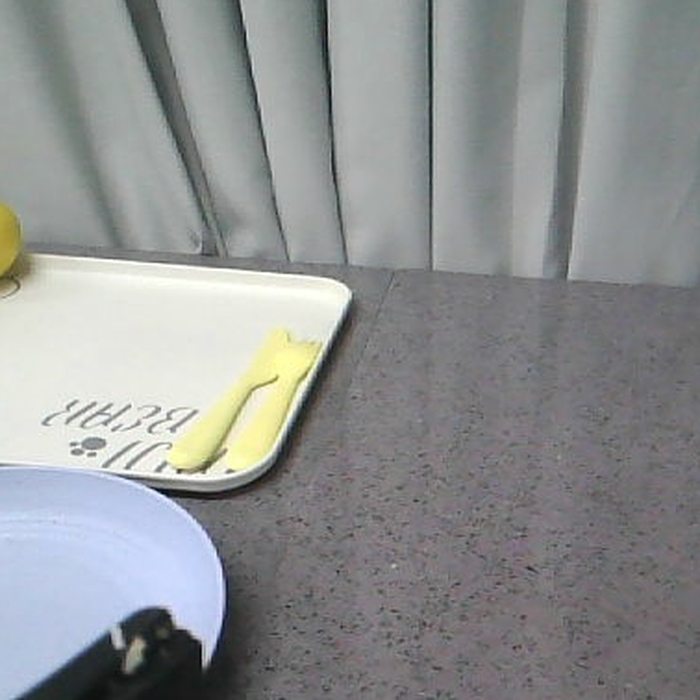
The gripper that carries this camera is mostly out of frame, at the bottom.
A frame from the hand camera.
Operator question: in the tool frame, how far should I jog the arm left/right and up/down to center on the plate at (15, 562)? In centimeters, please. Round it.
left 22 and down 14
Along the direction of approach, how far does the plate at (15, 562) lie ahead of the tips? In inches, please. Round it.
11
